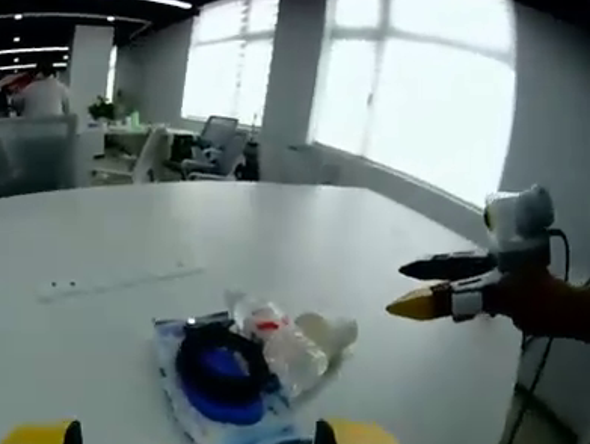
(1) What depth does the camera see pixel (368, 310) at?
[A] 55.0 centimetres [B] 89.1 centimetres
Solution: [A] 55.0 centimetres
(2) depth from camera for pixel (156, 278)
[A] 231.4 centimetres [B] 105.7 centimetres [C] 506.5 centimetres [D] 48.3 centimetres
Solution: [D] 48.3 centimetres
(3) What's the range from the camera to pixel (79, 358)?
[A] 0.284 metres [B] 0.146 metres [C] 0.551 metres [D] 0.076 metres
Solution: [A] 0.284 metres
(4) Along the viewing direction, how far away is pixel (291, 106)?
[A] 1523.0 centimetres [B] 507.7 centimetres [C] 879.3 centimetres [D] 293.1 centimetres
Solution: [D] 293.1 centimetres
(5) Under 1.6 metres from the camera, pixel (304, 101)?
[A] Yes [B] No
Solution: [B] No
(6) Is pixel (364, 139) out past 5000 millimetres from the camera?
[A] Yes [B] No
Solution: [B] No
